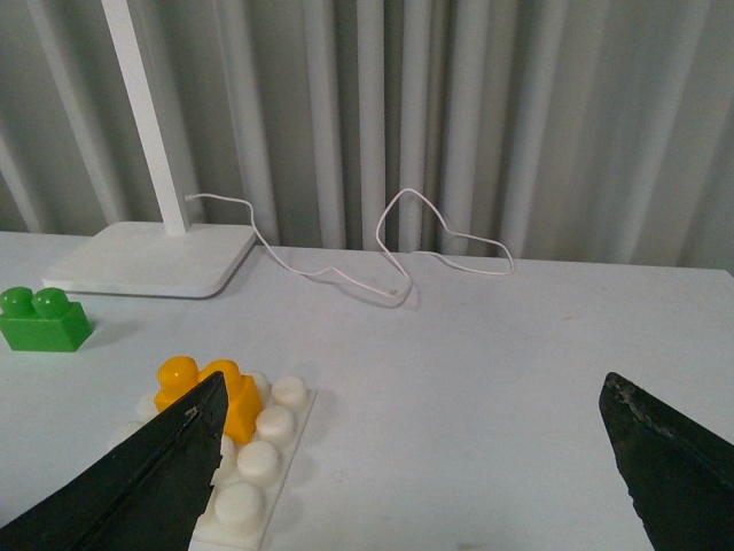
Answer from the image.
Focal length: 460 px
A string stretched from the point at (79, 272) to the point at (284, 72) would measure three hundred thirty-eight millimetres.
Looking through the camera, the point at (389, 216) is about five hundred ninety millimetres away.
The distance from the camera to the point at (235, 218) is six hundred forty-nine millimetres.
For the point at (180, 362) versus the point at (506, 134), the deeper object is the point at (506, 134).
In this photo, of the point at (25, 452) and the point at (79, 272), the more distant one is the point at (79, 272).
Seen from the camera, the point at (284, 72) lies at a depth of five hundred forty-eight millimetres.
